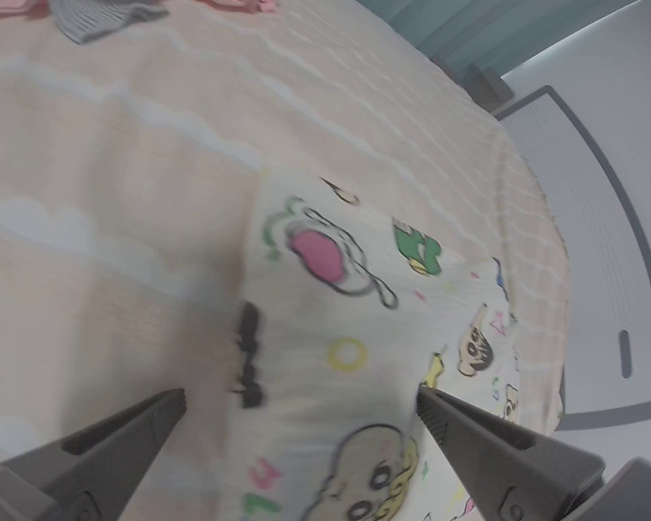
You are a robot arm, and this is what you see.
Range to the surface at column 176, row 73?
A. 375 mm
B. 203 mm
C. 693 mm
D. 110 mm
D
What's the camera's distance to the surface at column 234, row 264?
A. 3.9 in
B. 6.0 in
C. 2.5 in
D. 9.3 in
A
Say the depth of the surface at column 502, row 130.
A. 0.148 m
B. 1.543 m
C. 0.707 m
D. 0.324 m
C
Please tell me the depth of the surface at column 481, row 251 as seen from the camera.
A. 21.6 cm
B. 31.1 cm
B
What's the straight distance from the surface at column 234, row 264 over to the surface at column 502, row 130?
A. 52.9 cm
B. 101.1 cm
B
